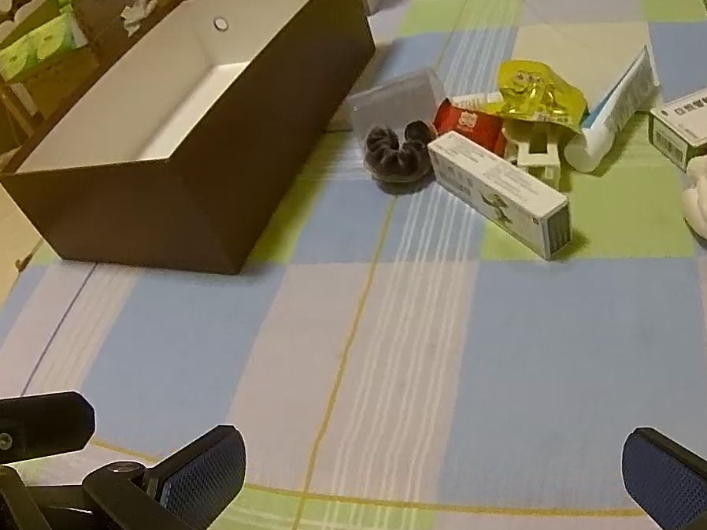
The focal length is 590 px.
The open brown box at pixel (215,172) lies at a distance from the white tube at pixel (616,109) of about 31 cm.
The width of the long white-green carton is 4 cm.
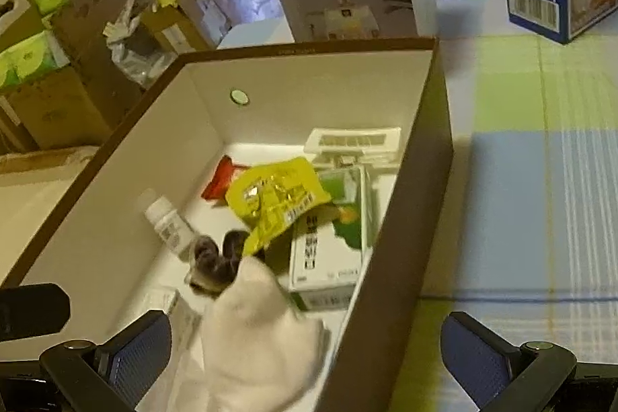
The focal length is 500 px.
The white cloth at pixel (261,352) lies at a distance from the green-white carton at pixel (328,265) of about 8 cm.
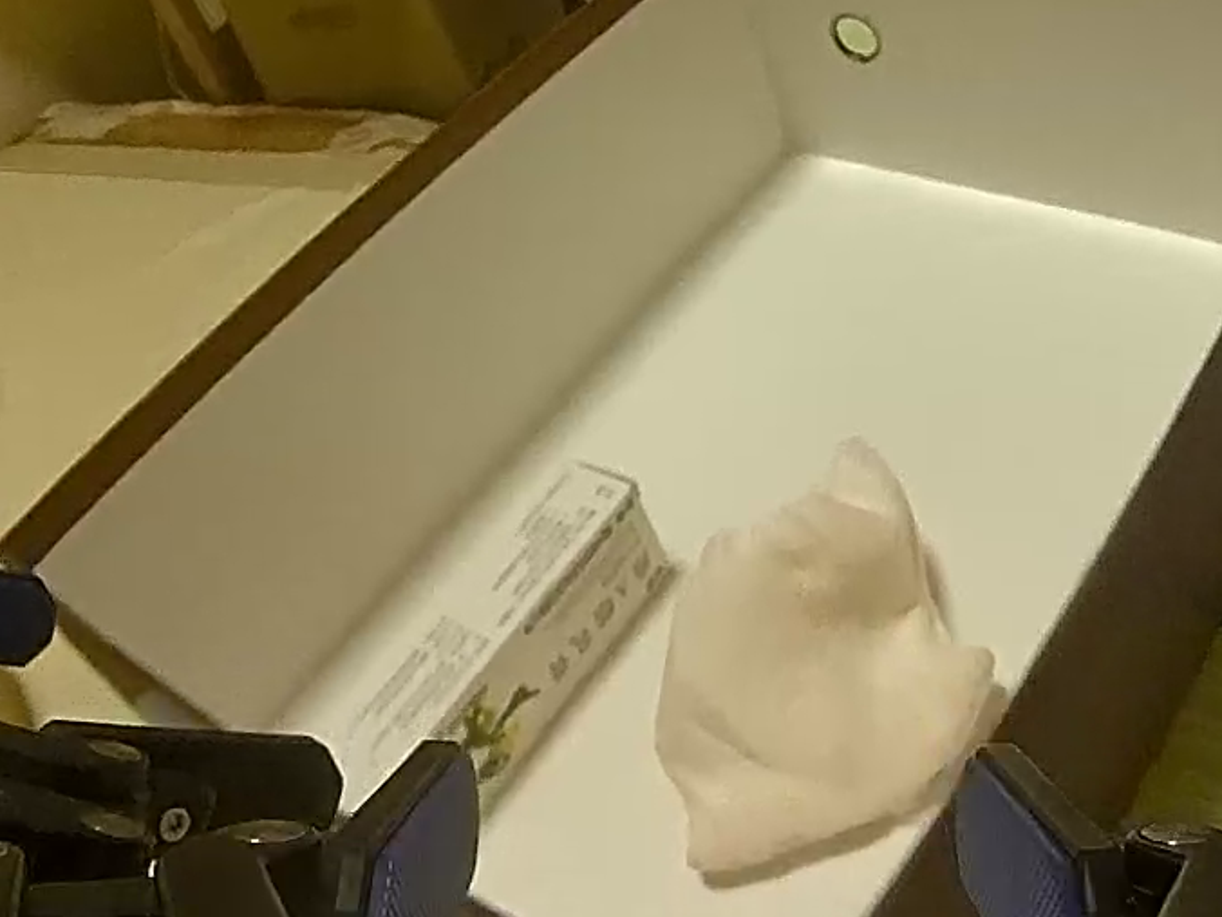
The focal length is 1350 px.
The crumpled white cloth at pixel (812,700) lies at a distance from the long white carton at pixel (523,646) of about 8 cm.
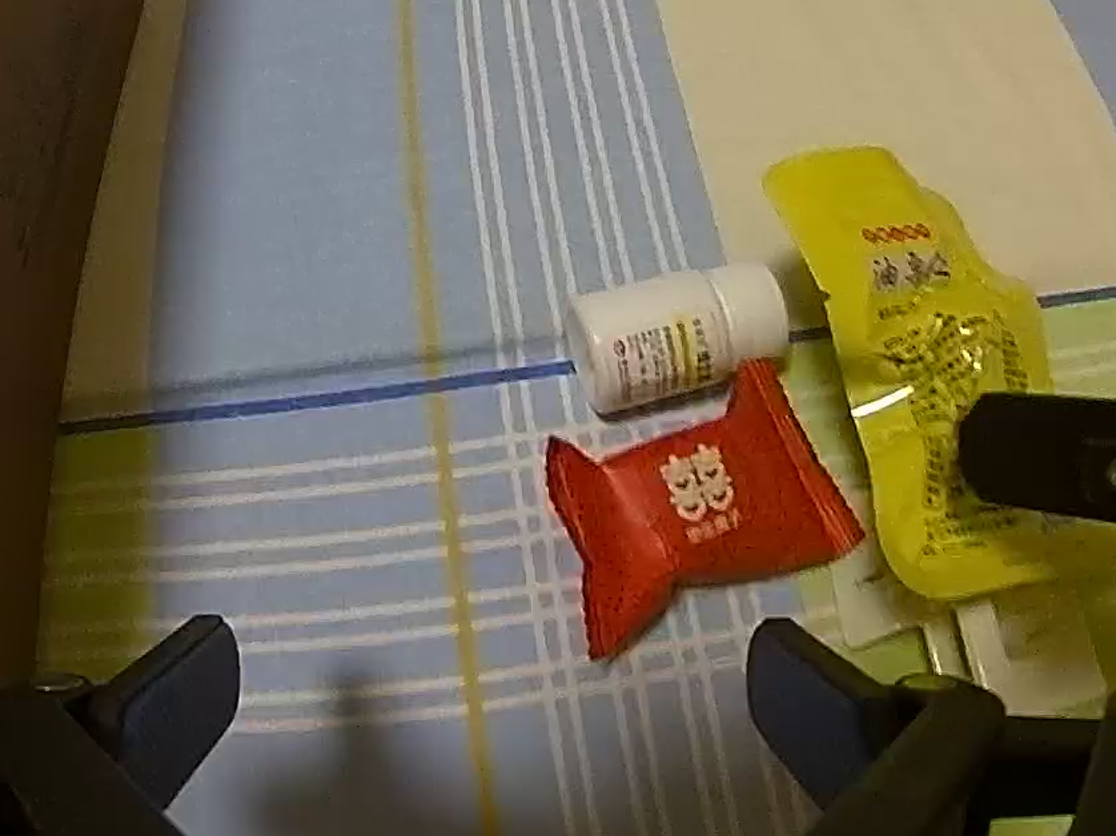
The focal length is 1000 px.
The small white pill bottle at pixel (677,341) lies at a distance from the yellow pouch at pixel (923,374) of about 5 cm.
